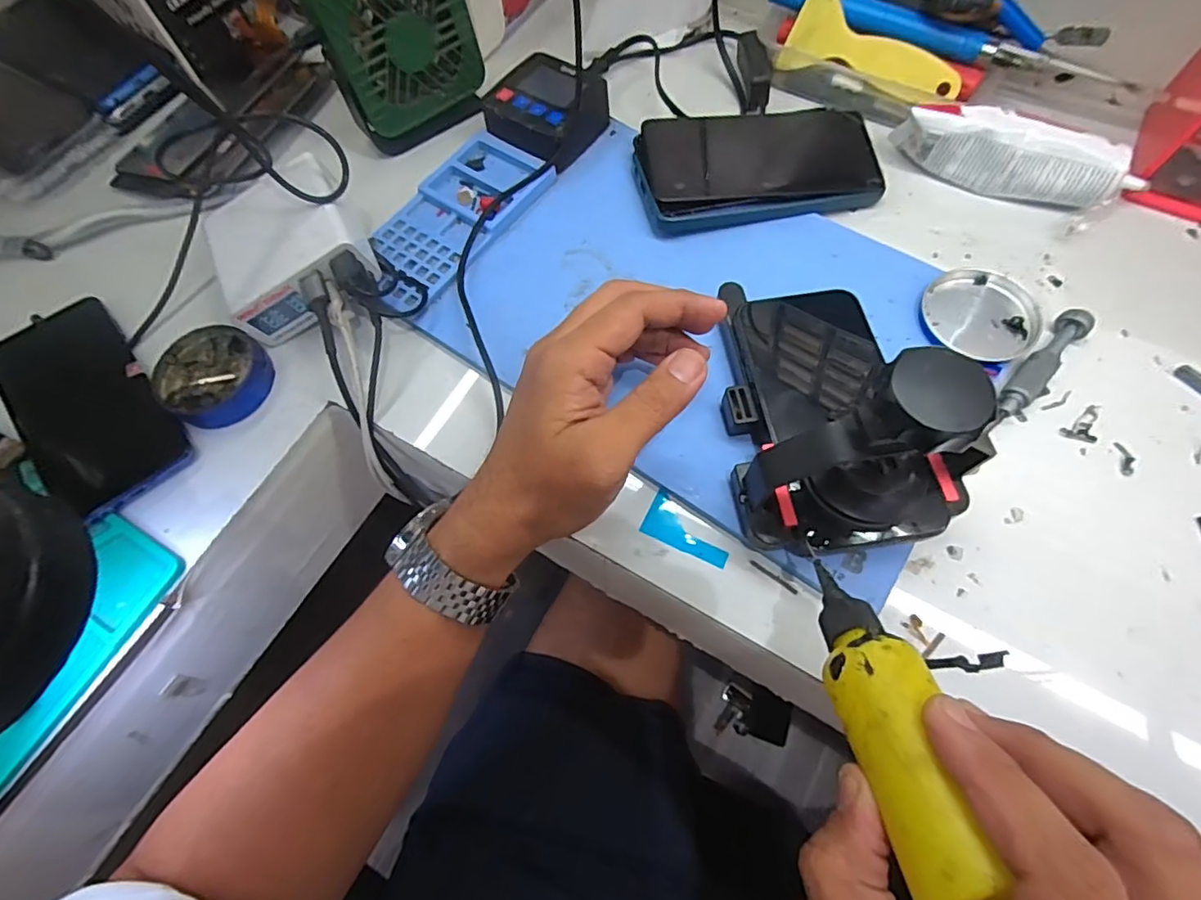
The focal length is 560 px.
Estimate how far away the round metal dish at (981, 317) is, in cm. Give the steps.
Edge pixels: (920, 318), (1043, 318)
Physical size ≈ 7.3 cm
Apparent size = 1043 − 920 = 123 px
Depth = focal length × physical size / apparent size = 560 × 7.3 / 123 = 33.2 cm
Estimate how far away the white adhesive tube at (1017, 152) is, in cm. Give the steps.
Edge pixels: (894, 129), (1139, 188)
Physical size ≈ 16.6 cm
Apparent size = √((1139 − 894)² + (188 − 129)²) = 252 px
Depth = focal length × physical size / apparent size = 560 × 16.6 / 252 = 36.9 cm
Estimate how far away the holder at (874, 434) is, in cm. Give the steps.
Edge pixels: (720, 410), (996, 410)
Physical size ≈ 13.1 cm
Apparent size = 996 − 720 = 276 px
Depth = focal length × physical size / apparent size = 560 × 13.1 / 276 = 26.6 cm
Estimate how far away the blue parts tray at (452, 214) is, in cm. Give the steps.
Edge pixels: (386, 304), (534, 156)
Physical size ≈ 14.3 cm
Apparent size = √((534 − 386)² + (304 − 156)²) = 209 px
Depth = focal length × physical size / apparent size = 560 × 14.3 / 209 = 38.3 cm
